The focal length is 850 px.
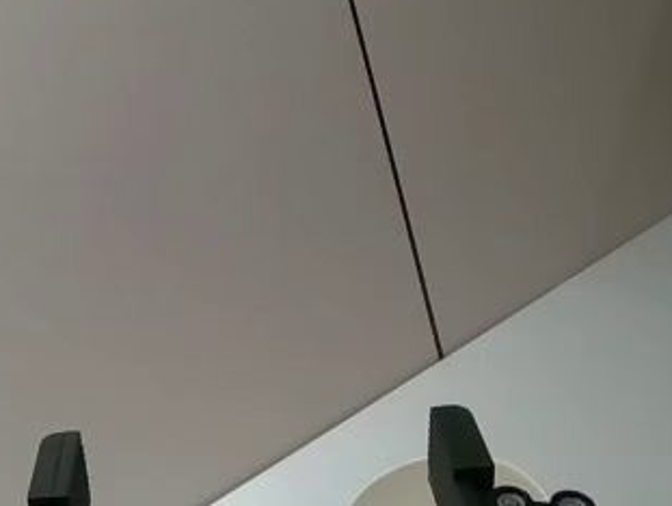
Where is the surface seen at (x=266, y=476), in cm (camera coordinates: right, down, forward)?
(-4.8, 14.8, 58.2)

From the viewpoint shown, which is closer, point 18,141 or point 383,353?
point 18,141

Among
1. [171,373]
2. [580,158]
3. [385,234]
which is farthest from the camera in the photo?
[580,158]

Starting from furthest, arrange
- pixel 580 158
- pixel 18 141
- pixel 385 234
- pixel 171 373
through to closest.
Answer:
1. pixel 580 158
2. pixel 385 234
3. pixel 171 373
4. pixel 18 141

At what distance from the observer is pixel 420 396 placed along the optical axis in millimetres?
630

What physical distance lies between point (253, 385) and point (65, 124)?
0.21m

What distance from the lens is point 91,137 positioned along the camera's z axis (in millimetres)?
475

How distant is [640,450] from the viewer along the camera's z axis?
544 mm

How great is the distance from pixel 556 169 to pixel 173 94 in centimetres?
34.5

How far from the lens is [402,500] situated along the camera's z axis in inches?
14.97

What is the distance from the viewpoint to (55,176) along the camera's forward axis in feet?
1.53

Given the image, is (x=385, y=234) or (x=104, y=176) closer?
(x=104, y=176)

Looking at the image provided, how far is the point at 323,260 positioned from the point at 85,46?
21.7cm

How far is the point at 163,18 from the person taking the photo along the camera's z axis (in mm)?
488

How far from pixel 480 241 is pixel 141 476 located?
307mm

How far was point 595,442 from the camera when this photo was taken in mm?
559

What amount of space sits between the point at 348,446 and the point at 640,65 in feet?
1.36

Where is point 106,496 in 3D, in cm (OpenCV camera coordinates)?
(-14.0, 14.7, 51.9)

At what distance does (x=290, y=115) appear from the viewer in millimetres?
551

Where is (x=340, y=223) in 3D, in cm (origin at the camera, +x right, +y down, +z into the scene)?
(0.2, -2.1, 58.9)

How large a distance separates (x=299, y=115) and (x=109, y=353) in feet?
0.64

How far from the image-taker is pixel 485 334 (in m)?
0.69

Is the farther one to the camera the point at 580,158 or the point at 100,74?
the point at 580,158
